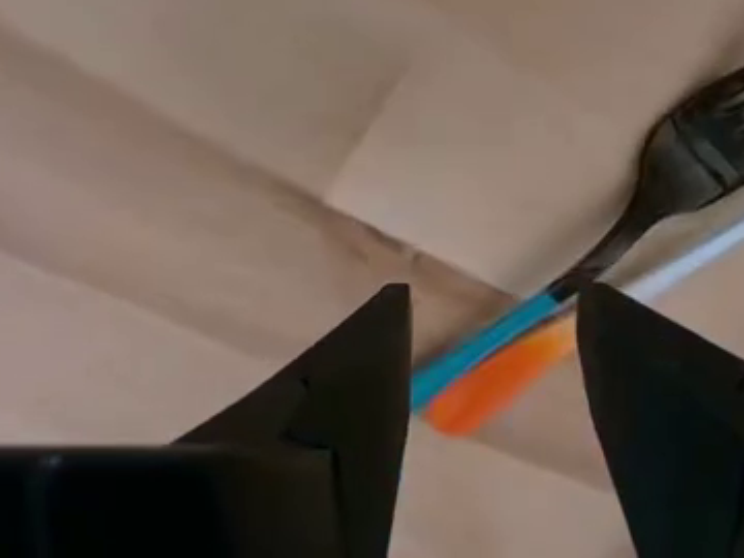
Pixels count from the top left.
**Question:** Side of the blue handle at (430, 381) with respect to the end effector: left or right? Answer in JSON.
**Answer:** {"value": "left"}

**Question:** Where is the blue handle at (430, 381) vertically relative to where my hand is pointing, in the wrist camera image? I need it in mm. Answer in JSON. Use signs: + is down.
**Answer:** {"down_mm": 42}

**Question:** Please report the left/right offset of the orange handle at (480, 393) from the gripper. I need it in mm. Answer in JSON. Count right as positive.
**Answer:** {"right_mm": -1}

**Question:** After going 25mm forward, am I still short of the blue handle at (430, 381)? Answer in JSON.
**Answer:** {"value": true}

